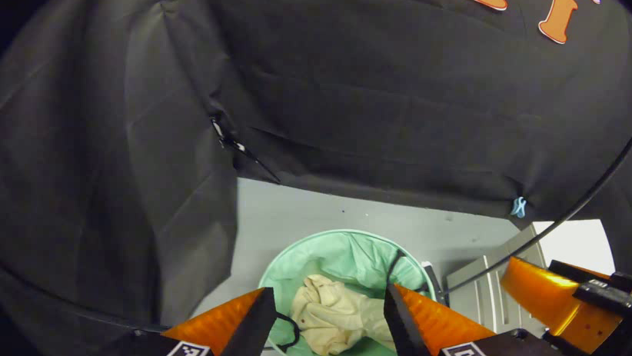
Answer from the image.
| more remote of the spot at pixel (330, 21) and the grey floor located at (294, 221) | grey floor located at (294, 221) |
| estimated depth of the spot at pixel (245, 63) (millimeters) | 784 |
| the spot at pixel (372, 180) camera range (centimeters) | 118 |
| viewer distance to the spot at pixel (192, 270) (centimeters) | 91 |
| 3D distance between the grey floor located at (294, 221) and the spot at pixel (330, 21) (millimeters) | 1009 |
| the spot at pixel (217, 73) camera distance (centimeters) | 81 |
